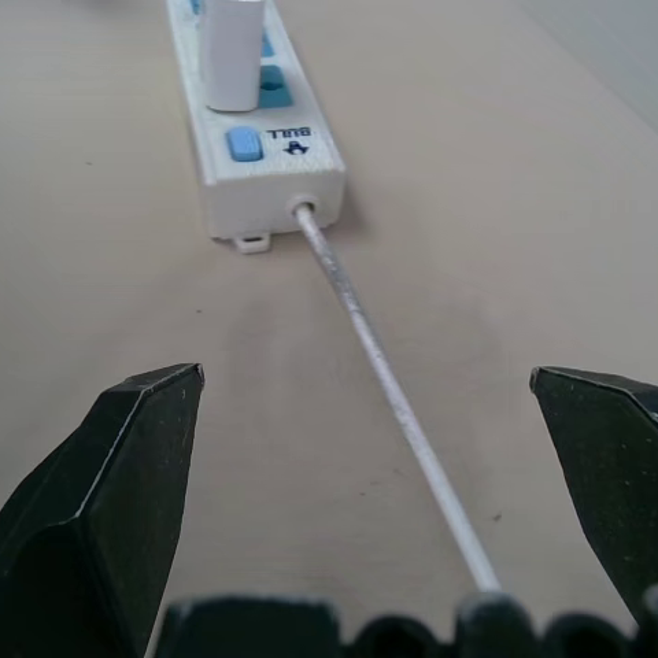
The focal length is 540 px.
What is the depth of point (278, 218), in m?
0.235
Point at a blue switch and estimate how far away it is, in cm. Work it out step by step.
Position in the image: (244, 145)
Edges: (228, 148), (261, 140)
Apparent size = √((261 - 228)² + (148 - 140)²) = 34 px
True size ≈ 1.4 cm
Distance = focal length · true size / apparent size = 540 · 1.4 / 34 = 22.2 cm
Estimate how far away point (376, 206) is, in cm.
26.9
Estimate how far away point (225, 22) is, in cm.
20.8
